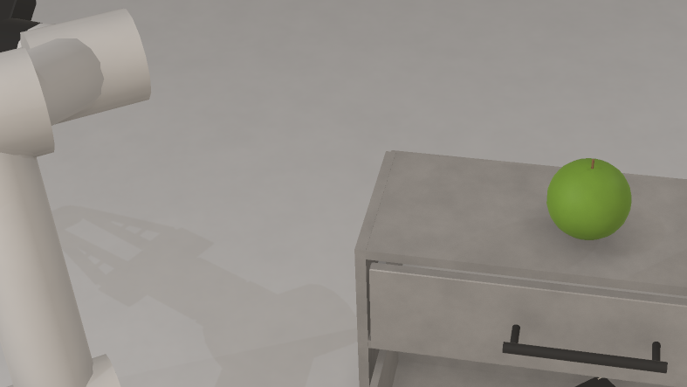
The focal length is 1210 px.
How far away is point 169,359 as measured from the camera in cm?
144.7

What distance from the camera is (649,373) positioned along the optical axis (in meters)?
1.201

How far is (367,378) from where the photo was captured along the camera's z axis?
1.307m

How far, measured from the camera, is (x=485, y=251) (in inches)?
46.92

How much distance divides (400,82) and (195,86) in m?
0.323

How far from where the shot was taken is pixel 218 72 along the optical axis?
1958 mm

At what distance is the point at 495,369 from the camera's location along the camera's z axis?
4.559 ft

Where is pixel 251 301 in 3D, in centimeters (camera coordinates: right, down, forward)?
(-11.5, 13.5, 152.3)

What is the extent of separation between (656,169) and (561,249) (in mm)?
580

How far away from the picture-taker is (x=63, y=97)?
1114 millimetres

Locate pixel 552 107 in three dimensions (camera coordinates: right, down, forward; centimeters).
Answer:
(31.8, -13.0, 184.7)

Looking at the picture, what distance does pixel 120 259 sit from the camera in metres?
1.595

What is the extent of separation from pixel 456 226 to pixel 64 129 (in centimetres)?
82.7

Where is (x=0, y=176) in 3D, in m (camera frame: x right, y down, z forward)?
(-0.292, -0.015, 1.038)

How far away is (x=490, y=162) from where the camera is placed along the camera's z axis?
4.290 ft
